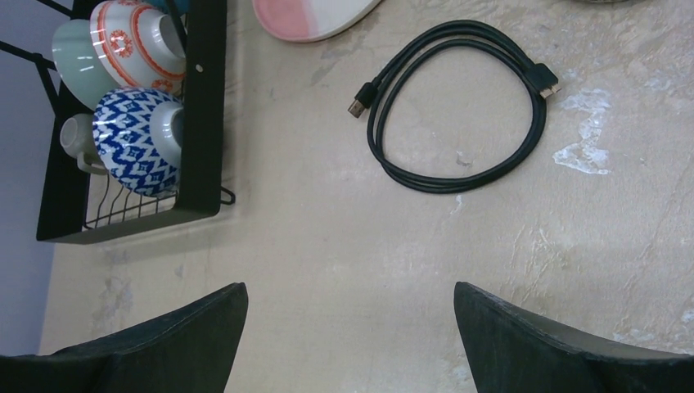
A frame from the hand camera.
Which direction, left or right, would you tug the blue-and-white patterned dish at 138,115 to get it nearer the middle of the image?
right
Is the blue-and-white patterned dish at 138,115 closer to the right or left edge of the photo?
left
